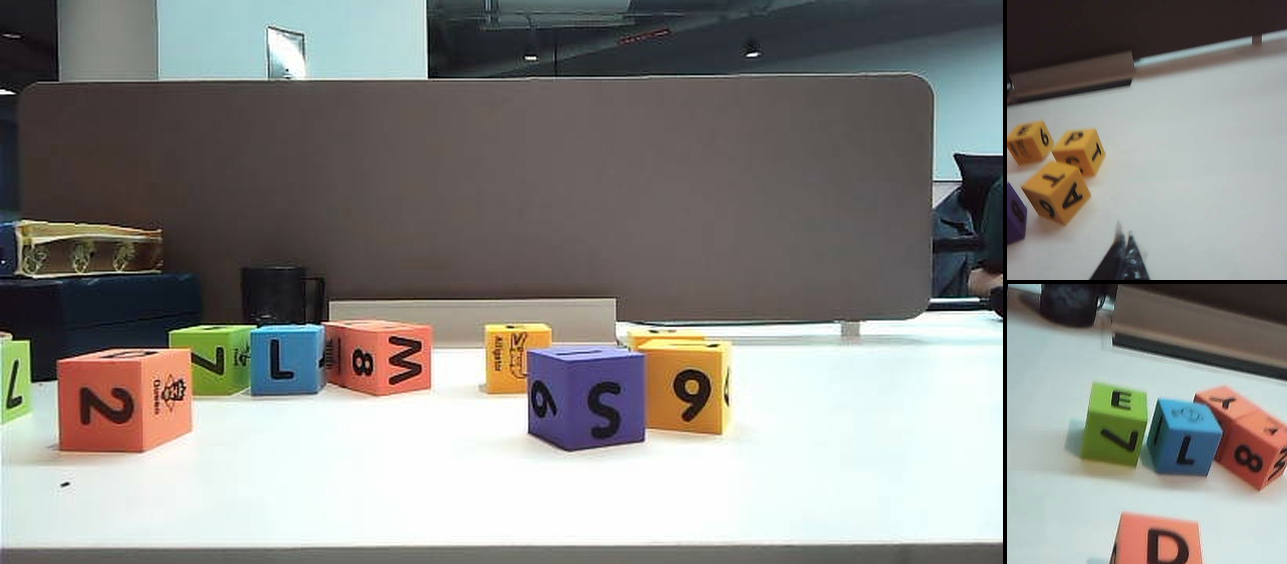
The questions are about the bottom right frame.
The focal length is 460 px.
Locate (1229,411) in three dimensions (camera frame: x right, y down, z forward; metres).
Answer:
(0.078, -0.012, 0.437)

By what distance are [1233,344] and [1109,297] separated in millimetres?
206

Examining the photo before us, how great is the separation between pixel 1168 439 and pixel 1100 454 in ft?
0.200

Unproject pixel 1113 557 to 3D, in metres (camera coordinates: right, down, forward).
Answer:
(-0.020, 0.081, 0.279)

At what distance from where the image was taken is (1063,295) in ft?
2.108

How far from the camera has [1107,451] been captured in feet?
1.334

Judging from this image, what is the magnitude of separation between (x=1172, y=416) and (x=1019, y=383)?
0.591 feet

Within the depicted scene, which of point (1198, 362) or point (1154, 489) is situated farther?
point (1198, 362)

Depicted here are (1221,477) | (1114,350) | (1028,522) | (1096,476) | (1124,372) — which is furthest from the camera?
(1114,350)

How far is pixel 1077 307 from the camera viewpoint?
0.651 m

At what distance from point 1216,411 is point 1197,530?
17.6 centimetres

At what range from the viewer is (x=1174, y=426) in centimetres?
39.1

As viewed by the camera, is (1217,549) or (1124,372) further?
(1124,372)

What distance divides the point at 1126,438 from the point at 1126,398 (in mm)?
37

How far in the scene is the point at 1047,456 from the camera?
0.406m

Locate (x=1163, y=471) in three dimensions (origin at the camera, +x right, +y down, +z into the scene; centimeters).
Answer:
(1.4, 4.3, 41.4)

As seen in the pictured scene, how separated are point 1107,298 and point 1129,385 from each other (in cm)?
22.7

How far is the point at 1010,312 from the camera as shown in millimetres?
651

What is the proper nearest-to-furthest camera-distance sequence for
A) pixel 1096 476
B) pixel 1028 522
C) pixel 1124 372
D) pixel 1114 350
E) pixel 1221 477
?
pixel 1028 522 < pixel 1096 476 < pixel 1221 477 < pixel 1124 372 < pixel 1114 350

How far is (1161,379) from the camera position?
587 mm

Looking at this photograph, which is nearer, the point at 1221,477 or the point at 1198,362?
the point at 1221,477

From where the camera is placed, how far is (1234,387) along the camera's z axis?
618 millimetres

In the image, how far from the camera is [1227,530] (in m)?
0.370
